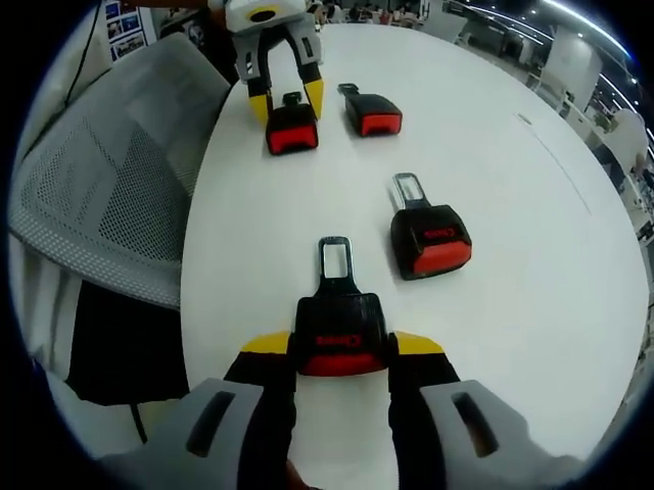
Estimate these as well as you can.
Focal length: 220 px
does point column 486, row 327 sit further than 8 in away from the lens
(1) No
(2) Yes
Answer:
1
Which is nearer in depth, point column 501, row 297 or point column 254, row 180?
(1) point column 501, row 297
(2) point column 254, row 180
Answer:
1
From the camera, how far is point column 452, row 299?
(1) 8.4 in
(2) 5.5 in
Answer:
2
